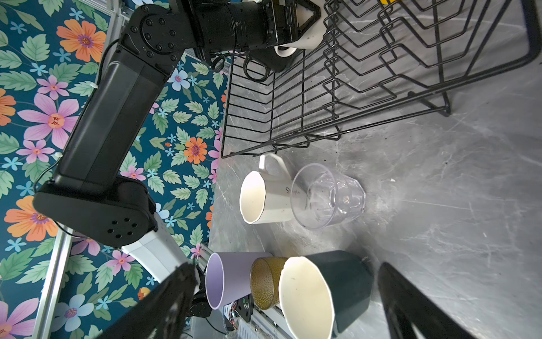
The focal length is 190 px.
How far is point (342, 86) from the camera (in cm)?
35.1
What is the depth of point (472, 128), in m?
0.210
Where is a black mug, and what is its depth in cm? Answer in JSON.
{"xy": [326, 281], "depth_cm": 19.5}
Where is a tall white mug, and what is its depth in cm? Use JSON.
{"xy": [257, 198], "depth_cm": 36.7}
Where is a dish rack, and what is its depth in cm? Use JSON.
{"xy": [456, 33], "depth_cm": 23.3}
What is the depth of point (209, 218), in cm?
81.2
